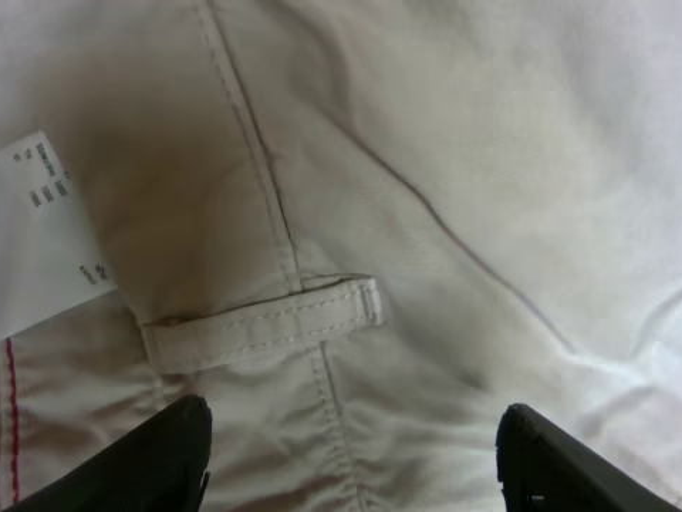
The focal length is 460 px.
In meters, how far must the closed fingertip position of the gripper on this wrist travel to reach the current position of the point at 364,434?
0.036

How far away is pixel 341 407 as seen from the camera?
0.411 feet

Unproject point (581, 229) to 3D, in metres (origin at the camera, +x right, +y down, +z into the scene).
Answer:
(0.069, -0.008, 0.130)

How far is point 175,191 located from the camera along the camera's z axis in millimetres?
114

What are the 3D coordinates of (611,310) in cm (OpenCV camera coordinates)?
(8.1, 1.6, 13.5)

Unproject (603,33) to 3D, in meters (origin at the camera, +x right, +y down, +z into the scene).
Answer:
(0.071, -0.060, 0.122)

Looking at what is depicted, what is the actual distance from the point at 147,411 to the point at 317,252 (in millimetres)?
60

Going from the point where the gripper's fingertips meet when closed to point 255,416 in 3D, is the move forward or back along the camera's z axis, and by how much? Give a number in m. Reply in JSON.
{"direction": "forward", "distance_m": 0.028}

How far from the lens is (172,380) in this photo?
4.68 inches

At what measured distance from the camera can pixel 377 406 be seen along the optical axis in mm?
127

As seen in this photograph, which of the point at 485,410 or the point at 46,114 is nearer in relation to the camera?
the point at 46,114

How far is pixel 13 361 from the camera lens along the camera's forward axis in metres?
0.115

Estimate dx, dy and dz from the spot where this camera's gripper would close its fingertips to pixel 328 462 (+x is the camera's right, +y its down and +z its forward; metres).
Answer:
(-0.006, 0.023, 0.032)

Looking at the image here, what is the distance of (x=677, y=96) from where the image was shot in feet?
0.418

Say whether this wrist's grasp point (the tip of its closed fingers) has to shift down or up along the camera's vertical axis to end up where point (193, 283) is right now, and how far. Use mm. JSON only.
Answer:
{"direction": "up", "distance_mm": 27}

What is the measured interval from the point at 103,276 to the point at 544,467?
10.4cm

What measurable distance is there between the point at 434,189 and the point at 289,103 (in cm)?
4.4

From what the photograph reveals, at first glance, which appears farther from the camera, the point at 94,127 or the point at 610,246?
the point at 610,246

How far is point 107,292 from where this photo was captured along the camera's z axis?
115 mm

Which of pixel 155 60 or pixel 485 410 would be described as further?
pixel 485 410

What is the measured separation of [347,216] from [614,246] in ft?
0.262

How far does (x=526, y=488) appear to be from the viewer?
8.1cm

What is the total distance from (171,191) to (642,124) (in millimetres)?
130

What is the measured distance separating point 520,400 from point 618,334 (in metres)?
0.037

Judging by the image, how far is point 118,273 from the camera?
0.115 meters
